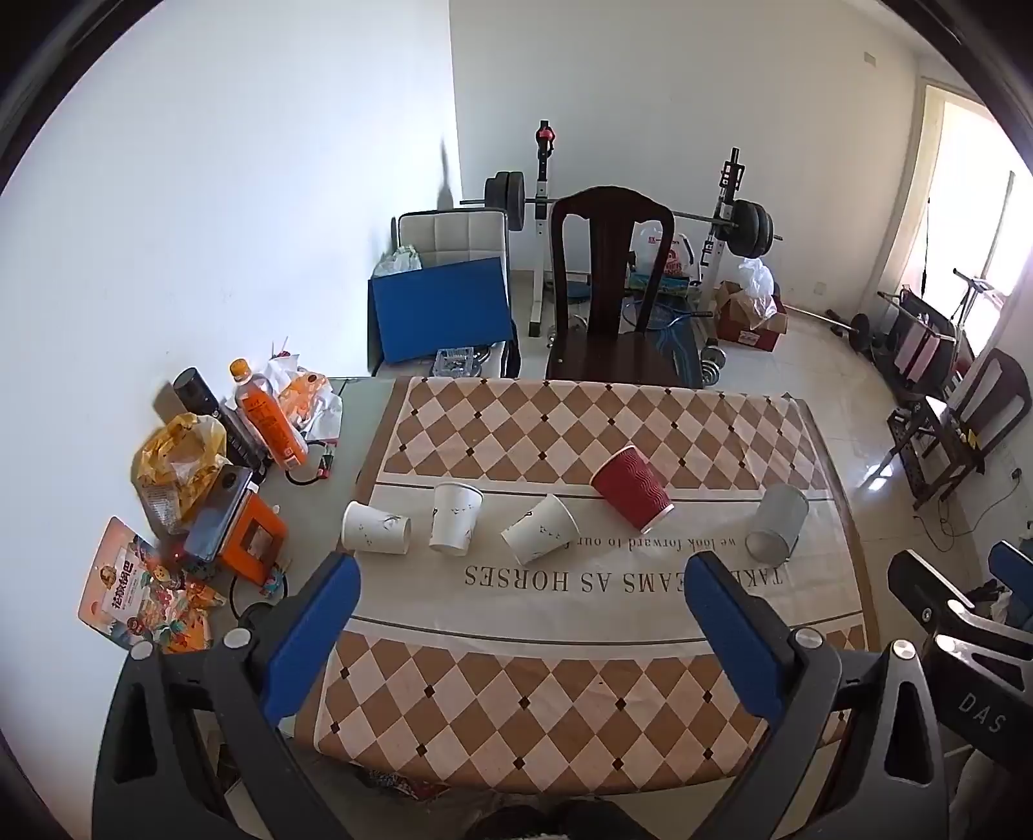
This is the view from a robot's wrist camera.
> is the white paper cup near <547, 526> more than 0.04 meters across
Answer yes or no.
yes
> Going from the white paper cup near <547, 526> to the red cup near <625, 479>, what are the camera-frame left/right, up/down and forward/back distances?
right by 0.117 meters, up by 0.059 meters, forward by 0.034 meters
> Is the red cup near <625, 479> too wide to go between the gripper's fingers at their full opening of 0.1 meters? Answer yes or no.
no
